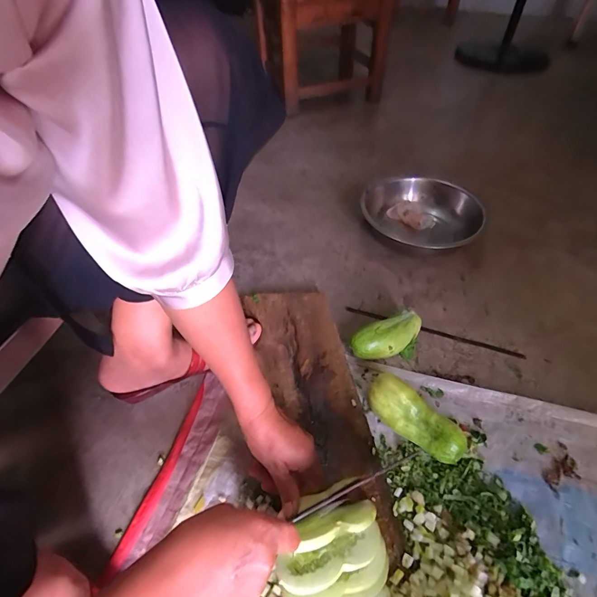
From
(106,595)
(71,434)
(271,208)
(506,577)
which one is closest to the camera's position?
(106,595)

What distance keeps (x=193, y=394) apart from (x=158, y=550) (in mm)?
297

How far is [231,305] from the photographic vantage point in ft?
1.213

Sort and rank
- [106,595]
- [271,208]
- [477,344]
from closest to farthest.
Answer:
[106,595], [477,344], [271,208]

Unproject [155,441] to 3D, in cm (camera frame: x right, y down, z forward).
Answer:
(-20.0, 20.0, 50.5)

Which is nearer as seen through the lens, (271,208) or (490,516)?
(490,516)

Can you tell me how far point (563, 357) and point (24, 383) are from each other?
0.889 metres

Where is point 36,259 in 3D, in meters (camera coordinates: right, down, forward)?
(-0.275, -0.041, 0.379)

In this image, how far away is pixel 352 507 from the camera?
41.9cm

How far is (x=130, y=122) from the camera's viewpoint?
23.1cm

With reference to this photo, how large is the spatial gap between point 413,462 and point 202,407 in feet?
1.000

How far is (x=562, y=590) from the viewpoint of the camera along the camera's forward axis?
0.395m

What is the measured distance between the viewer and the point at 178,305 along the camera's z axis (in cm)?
34.3

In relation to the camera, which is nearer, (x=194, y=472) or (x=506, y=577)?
(x=506, y=577)

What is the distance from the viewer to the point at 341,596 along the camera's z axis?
0.359 metres

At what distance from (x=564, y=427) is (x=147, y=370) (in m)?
0.597

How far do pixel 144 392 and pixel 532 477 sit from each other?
21.45 inches

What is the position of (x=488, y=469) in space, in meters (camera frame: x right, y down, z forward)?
(0.254, 0.228, 0.482)

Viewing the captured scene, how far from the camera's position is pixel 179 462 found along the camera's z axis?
48.4 centimetres

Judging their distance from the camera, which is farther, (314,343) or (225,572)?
(314,343)

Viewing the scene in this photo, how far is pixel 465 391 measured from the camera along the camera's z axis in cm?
55.1

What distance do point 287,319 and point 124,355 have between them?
25.4cm

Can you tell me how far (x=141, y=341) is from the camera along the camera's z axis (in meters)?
0.467
